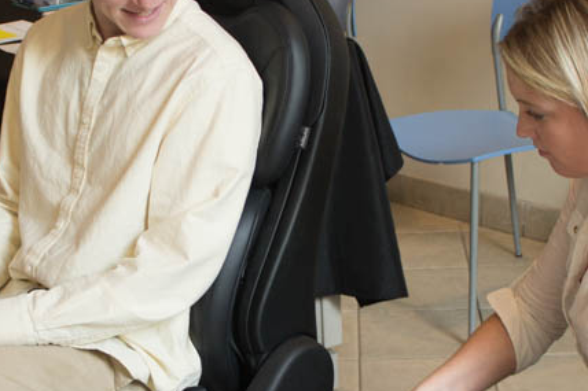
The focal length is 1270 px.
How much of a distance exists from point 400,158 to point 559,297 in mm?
1206

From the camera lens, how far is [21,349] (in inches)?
67.7

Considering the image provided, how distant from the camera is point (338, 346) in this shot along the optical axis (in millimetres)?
3019

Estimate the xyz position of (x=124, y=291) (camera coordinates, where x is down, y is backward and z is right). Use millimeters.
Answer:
(130, -1708, -229)

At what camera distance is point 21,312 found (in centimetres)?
174

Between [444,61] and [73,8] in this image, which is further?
[444,61]

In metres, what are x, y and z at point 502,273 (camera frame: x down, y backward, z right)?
(0.21, -3.40, 0.55)

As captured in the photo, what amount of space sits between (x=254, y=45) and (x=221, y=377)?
1.58ft

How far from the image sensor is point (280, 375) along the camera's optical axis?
1.82 meters

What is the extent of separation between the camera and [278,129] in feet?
5.93

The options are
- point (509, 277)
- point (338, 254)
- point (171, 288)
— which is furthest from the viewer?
point (509, 277)

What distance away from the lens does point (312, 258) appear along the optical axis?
1.90 meters

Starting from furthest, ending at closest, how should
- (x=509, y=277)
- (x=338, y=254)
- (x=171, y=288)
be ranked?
1. (x=509, y=277)
2. (x=338, y=254)
3. (x=171, y=288)

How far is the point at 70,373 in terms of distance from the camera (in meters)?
1.71

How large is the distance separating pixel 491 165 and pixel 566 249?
200 cm

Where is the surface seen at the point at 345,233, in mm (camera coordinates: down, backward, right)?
(81, -2684, 108)

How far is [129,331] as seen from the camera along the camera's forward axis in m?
1.74

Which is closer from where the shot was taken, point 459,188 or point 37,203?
point 37,203

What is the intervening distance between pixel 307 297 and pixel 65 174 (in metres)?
0.41

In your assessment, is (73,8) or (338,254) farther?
(338,254)

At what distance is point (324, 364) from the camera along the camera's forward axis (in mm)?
1890

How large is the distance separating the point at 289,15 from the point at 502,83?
1724mm

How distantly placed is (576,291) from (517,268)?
1772mm
